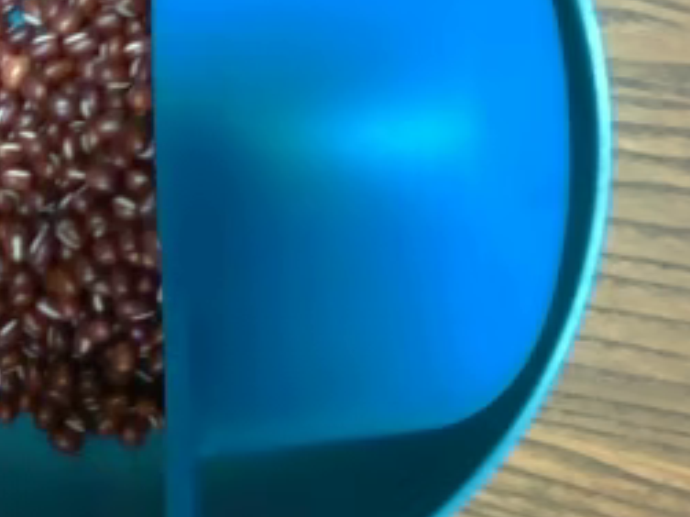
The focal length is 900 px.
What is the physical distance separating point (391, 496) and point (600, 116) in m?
0.073

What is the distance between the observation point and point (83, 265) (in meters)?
0.187

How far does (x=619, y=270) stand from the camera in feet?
0.863

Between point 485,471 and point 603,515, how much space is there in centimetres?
13.1

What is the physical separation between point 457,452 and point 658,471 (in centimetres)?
13.3

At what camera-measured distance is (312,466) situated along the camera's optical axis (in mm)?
178

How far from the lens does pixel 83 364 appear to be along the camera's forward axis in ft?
0.630

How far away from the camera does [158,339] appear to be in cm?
19.2

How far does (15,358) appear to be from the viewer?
0.624 ft

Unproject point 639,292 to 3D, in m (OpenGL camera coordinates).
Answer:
(0.081, -0.010, -0.264)

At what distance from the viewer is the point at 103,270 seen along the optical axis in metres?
0.188

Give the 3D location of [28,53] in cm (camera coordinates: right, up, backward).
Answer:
(-6.9, 4.5, -18.8)

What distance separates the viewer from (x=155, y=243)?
7.34 inches

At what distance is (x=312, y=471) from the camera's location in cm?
17.6

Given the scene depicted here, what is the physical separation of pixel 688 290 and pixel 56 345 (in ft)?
0.578

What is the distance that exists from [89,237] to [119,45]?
42 millimetres

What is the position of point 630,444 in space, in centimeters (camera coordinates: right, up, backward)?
(8.0, -5.3, -26.7)
